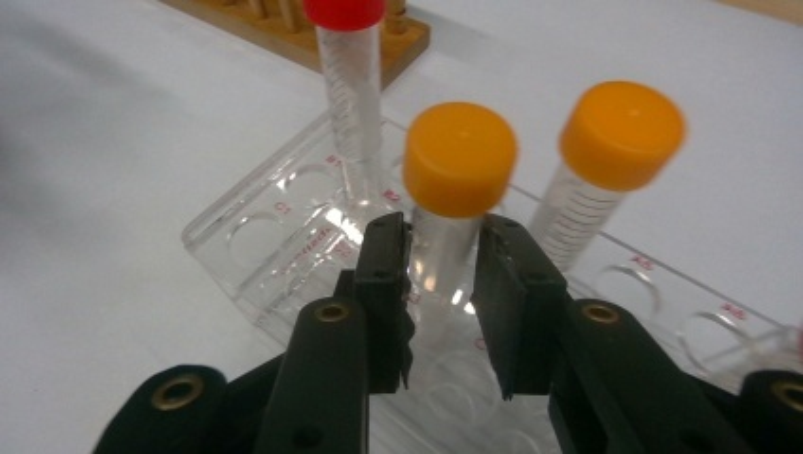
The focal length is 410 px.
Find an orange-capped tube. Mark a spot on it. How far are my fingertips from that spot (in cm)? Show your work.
Where the fingertips would meet: pixel (433, 250), depth ≈ 11.2 cm
Orange-capped tube: pixel (624, 135), depth ≈ 7.7 cm
Forward = object depth - fingertip depth = 7.7 - 11.2 = -3.5 cm
Right of the fingertips ≈ 3.3 cm
Down from the fingertips ≈ -2.4 cm
Straight-line distance = sqrt(forward^2 + right^2 + down^2) = sqrt((-3.5)^2 + 3.3^2 + (-2.4)^2) = 5.4 cm
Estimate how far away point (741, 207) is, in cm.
21.6
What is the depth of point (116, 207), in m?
0.214
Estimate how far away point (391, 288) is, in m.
0.073
